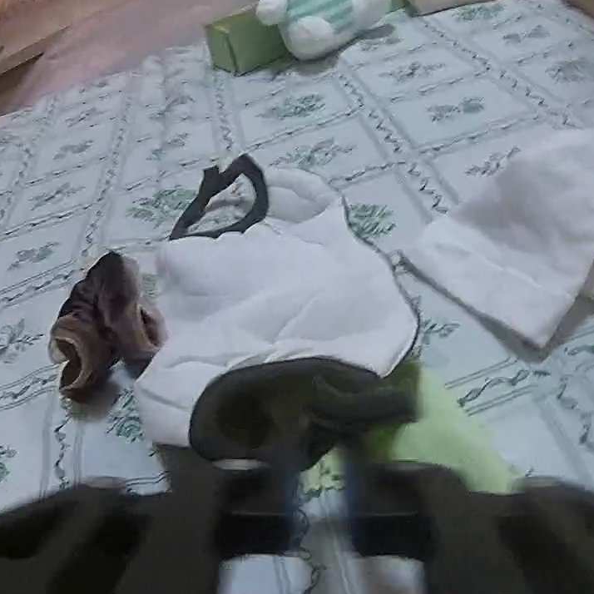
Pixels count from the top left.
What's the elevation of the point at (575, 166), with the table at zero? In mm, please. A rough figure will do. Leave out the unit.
49
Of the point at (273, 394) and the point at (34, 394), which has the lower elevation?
point at (34, 394)
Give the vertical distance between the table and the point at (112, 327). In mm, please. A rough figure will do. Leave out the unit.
32
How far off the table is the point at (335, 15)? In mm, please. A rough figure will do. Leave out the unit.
30
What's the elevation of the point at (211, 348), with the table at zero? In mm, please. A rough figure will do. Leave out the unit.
49
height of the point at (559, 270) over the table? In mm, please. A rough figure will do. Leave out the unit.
19
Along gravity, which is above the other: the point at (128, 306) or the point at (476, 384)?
point at (128, 306)
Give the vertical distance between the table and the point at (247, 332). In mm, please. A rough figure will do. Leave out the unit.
45
